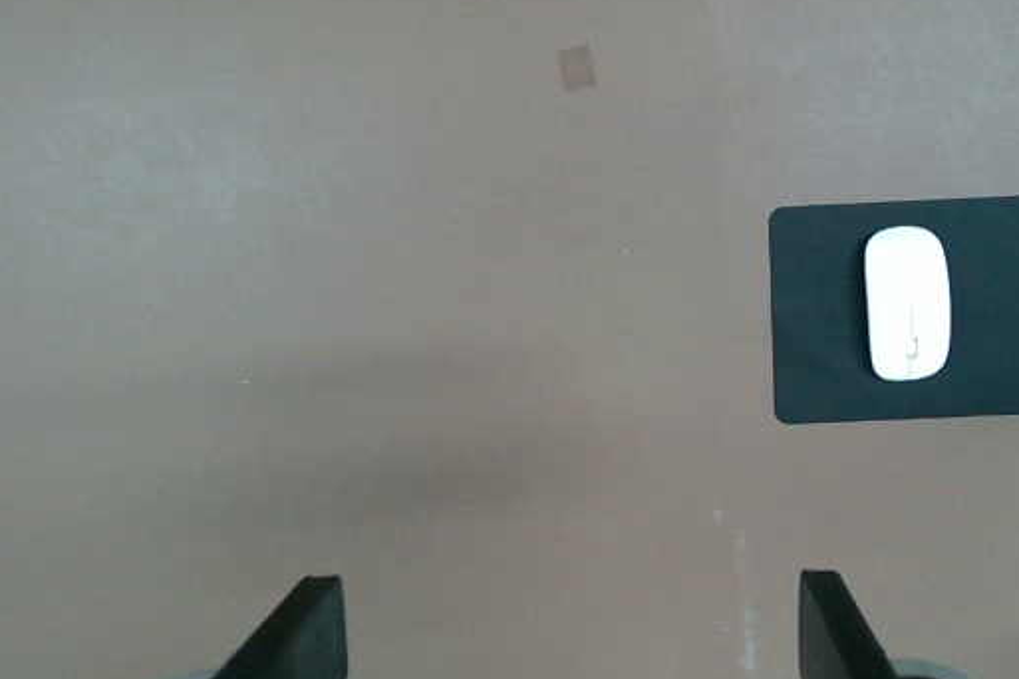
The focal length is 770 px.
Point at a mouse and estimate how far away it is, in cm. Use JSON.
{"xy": [906, 267], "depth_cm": 54.7}
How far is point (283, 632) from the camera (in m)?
0.13
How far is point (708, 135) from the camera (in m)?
0.56
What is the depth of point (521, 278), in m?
0.57
